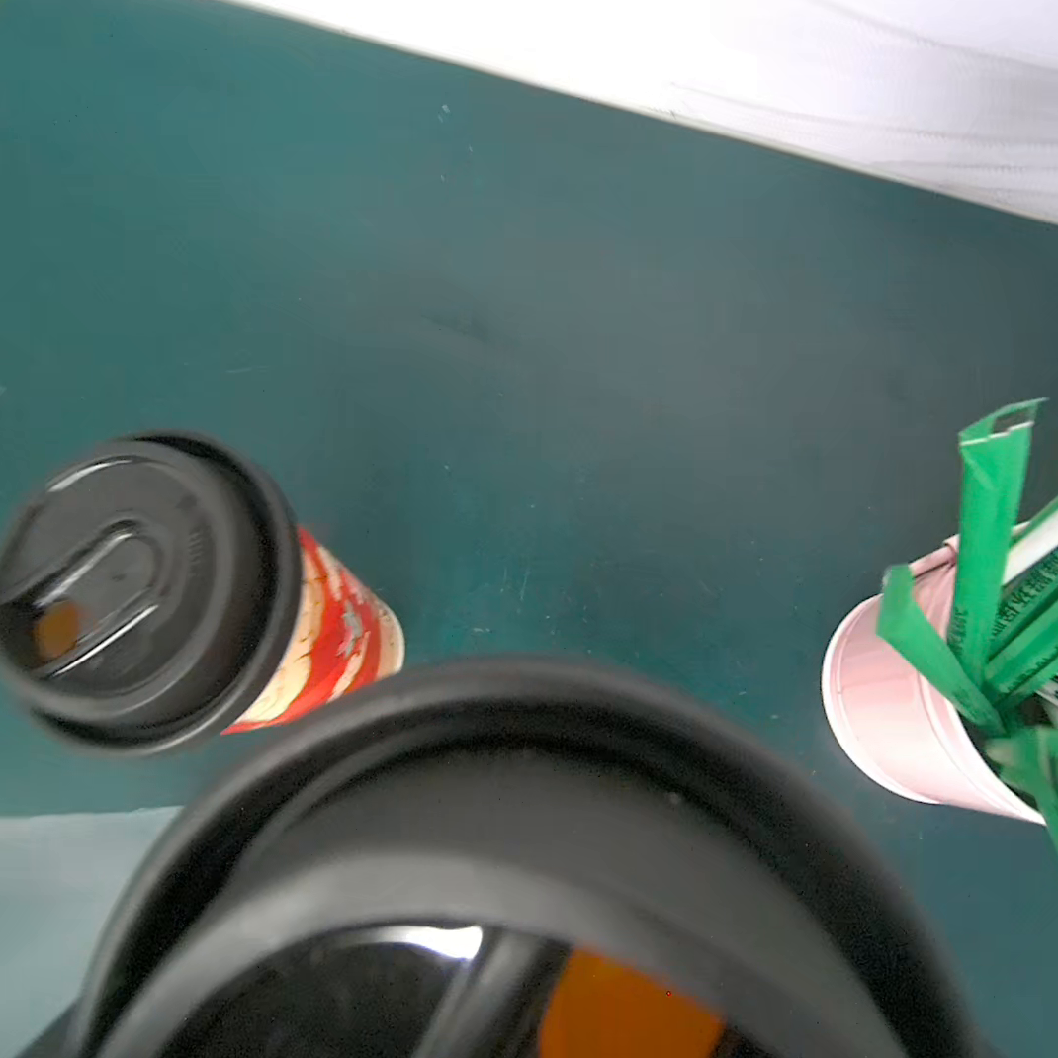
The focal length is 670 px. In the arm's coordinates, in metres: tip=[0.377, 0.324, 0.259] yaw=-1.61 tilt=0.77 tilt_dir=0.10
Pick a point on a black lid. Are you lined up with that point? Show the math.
Black lid: pixel (146, 572)
Spot straight below the gripper: (553, 835)
Error right in the image ≈ -0.098 m
Error up in the image ≈ 0.070 m
Image right, in the arm's axes = (cos(yaw), sin(yaw)) = (cos(-1.61), sin(-1.61)) = (-0.039, -0.999)
Image up, in the arm's axes = (-sin(yaw), cos(yaw)) = (0.999, -0.039)
Move = error right × image right + error up × image up = -0.098 × (-0.039, -0.999) + 0.070 × (0.999, -0.039) = (0.074, 0.095) m
Target = tip + move = (0.377, 0.324) + (0.074, 0.095) = (0.451, 0.419) m
Length of the move = √(0.074² + 0.095²) = 0.120 m
Lined up (within 0.02 m)? 0.120 ≥ 0.02, so no
